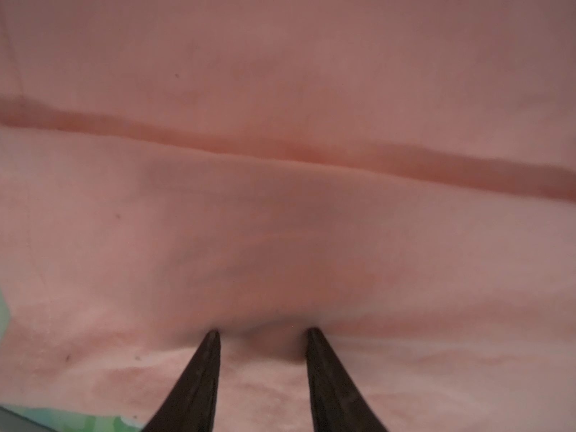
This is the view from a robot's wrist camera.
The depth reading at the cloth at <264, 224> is 8.1 centimeters.
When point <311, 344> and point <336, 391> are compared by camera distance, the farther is point <311, 344>.
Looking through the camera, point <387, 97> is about 6.9 centimeters away.
